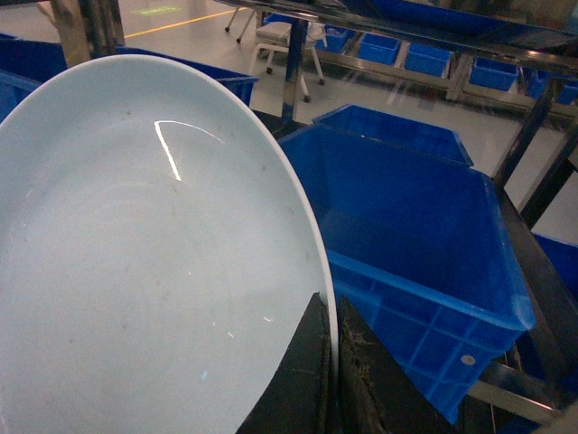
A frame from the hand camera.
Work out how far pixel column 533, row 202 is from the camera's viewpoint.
98.3 centimetres.
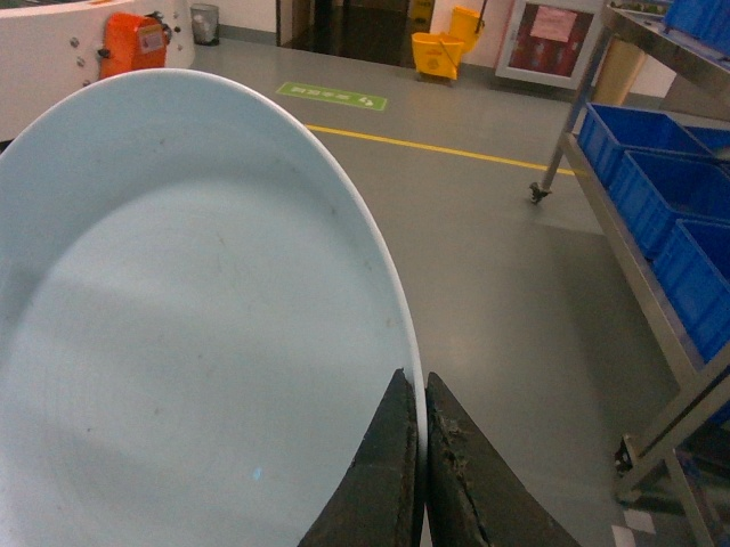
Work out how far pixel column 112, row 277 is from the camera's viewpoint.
14.5 centimetres.
